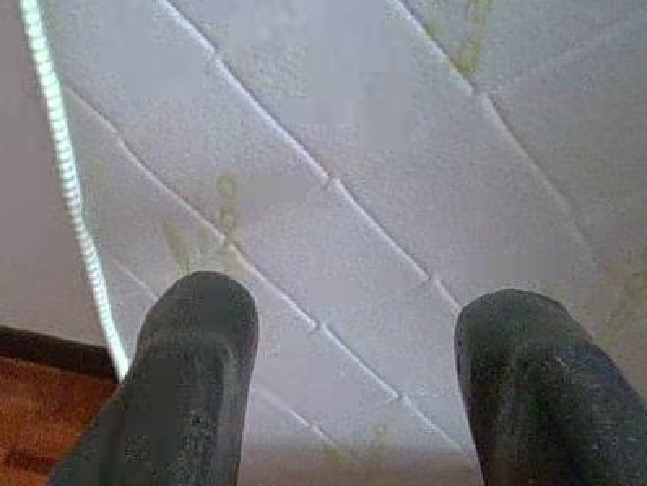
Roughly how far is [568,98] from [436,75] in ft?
0.232

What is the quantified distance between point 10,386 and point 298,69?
2.459 ft

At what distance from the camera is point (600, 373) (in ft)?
0.237

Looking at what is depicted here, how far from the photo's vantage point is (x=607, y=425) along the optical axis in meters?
0.064

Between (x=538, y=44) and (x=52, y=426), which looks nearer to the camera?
(x=538, y=44)

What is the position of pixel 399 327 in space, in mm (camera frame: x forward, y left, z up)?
(509, -60, -67)

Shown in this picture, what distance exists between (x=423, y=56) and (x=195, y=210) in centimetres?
20.4

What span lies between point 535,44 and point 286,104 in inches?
5.66

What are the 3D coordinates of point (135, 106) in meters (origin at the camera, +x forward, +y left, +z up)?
(0.427, 0.121, 0.088)

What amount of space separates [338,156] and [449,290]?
0.131 meters

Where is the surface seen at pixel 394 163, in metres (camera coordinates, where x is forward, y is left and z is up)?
(0.408, -0.044, 0.048)

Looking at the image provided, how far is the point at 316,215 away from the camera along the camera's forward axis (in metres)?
0.452

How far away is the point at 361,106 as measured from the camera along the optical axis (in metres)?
0.387

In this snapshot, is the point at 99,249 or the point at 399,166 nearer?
the point at 399,166

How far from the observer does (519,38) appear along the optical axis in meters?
0.339

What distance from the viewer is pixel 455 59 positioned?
0.354 m

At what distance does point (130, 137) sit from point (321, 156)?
0.133 meters

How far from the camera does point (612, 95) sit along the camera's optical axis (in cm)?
34.7

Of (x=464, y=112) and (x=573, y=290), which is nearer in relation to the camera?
(x=464, y=112)

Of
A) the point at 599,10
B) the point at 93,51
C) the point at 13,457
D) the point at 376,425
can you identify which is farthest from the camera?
the point at 13,457

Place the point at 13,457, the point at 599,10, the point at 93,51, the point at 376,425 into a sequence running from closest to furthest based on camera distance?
the point at 599,10 → the point at 93,51 → the point at 376,425 → the point at 13,457

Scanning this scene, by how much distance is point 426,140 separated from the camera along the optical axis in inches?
15.44

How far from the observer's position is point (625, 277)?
0.425 m
